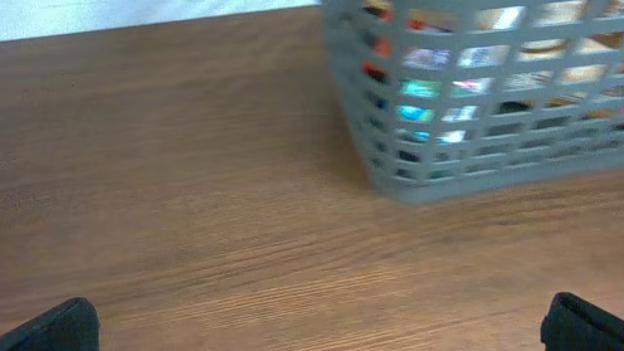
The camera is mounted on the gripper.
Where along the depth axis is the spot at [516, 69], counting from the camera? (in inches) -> Its depth is about 9 in.
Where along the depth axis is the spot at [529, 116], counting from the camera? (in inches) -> Its depth is about 10 in.
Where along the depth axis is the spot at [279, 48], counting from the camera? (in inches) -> Its depth is about 21 in.
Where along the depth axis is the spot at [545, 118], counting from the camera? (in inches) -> Its depth is about 11 in.
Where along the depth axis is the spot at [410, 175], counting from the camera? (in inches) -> Its depth is about 13 in.
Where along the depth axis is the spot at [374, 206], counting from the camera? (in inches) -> Its depth is about 14 in.
